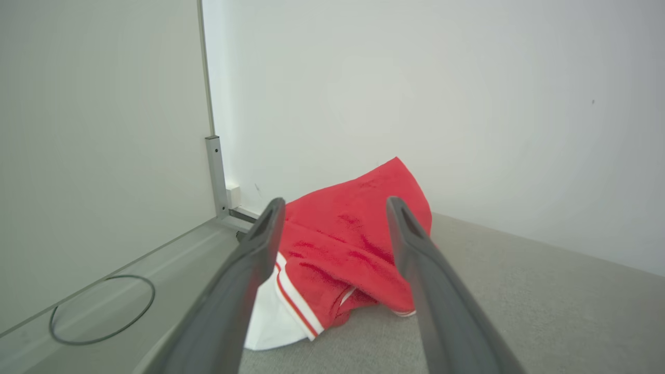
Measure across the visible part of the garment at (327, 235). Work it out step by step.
Physical size ≈ 15.3 cm
Edge pixels: (316, 191), (348, 318)
Apparent size = √((348 − 316)² + (318 − 191)²) = 131 px
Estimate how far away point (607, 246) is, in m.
0.52
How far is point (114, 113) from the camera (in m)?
0.51
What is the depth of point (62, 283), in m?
0.49
